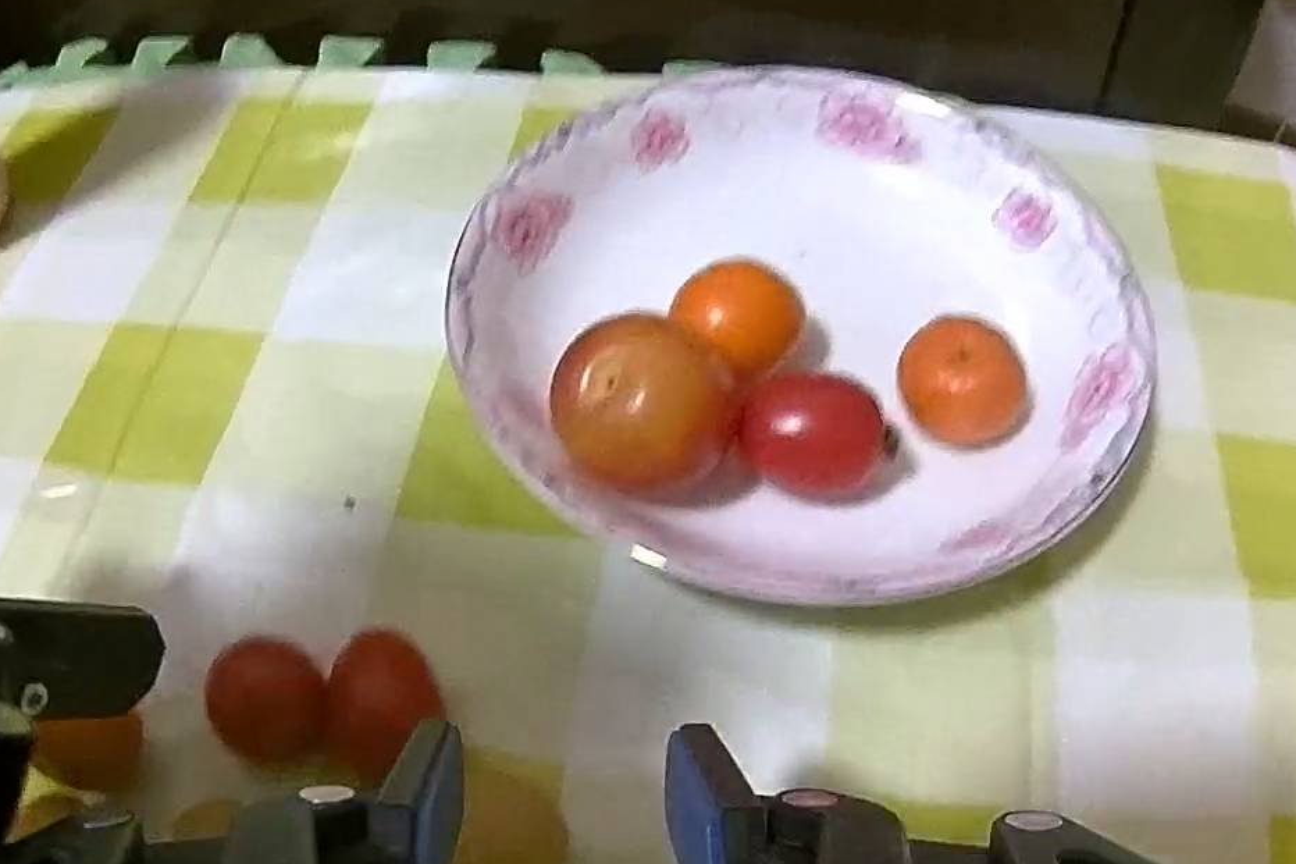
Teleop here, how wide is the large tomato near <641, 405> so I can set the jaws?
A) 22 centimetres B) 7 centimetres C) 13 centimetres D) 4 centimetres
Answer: D
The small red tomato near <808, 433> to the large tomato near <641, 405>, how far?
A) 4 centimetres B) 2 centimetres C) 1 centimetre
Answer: A
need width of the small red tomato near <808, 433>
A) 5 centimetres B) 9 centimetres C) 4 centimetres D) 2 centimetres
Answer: C
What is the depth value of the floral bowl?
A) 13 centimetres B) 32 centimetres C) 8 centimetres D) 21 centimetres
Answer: D
